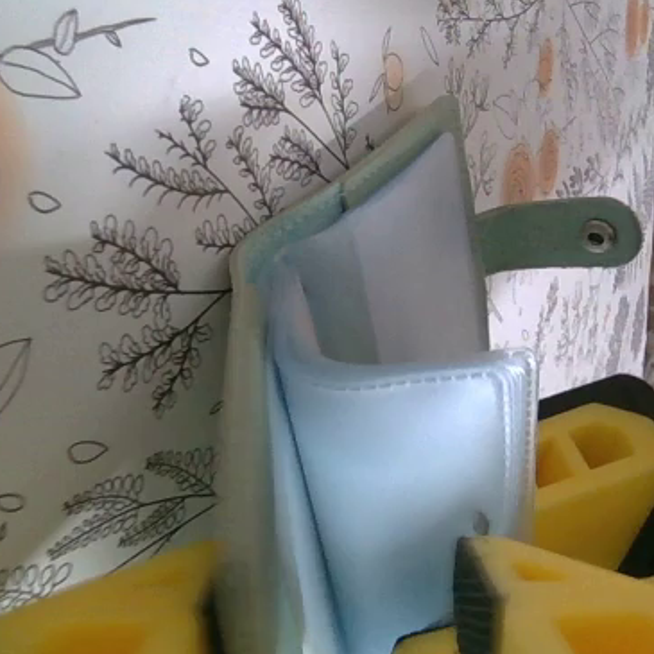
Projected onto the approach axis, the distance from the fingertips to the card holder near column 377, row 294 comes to 5.7 centimetres.
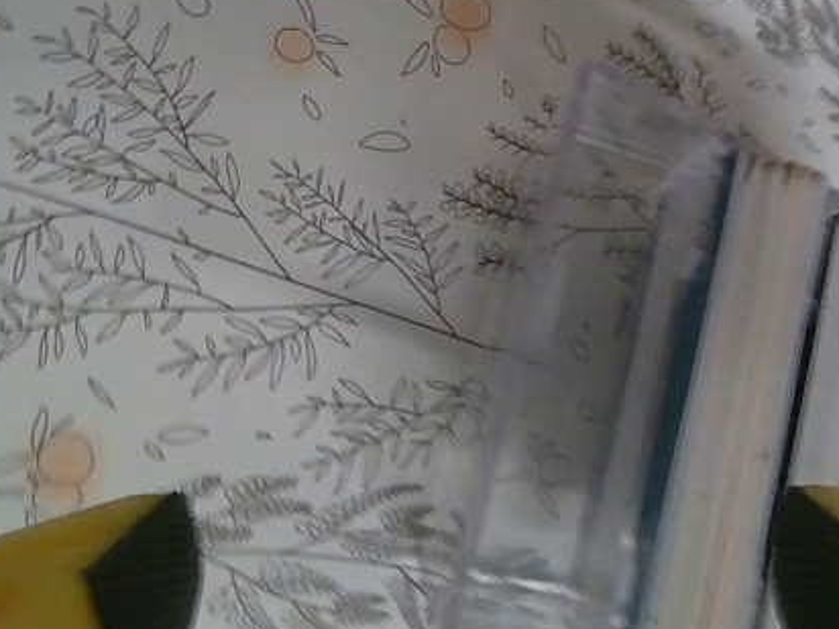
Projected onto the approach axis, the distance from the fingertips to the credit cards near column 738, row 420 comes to 3.4 centimetres.
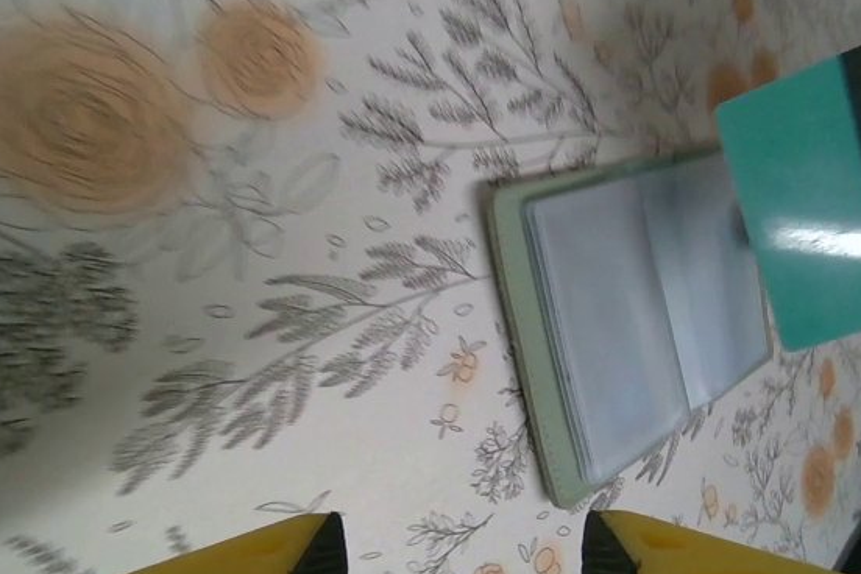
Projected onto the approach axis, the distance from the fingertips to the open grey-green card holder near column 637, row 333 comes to 12.1 centimetres.
